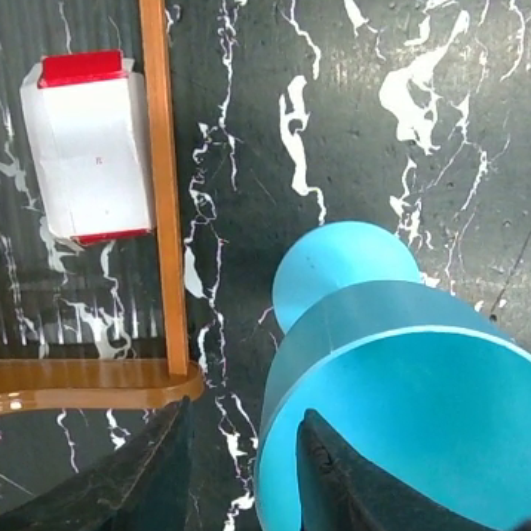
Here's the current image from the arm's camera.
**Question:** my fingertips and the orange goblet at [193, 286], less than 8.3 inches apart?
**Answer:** I can't find the orange goblet in this picture.

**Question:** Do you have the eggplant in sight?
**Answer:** no

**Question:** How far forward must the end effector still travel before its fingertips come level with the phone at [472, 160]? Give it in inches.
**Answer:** The camera can't see the phone from here.

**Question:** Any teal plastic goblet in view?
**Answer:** yes

